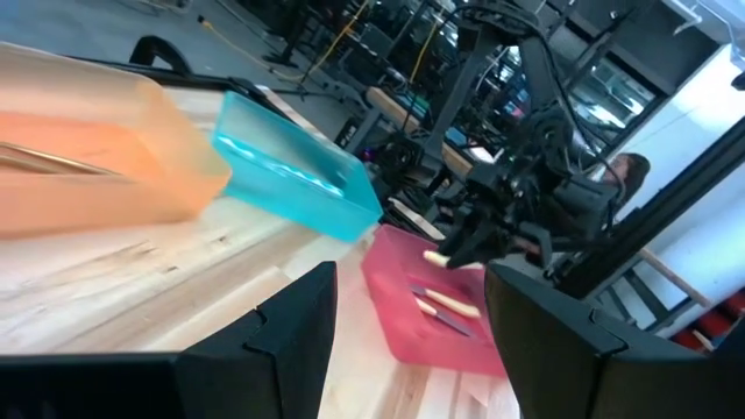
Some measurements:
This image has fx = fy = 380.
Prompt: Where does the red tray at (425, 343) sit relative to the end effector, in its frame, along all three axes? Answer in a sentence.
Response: Shift 43 millimetres right, 224 millimetres down and 247 millimetres forward.

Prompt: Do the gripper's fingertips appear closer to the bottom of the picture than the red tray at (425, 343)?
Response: No.

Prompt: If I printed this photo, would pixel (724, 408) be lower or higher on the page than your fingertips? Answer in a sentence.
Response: In the photo, pixel (724, 408) appears lower than the fingertips.

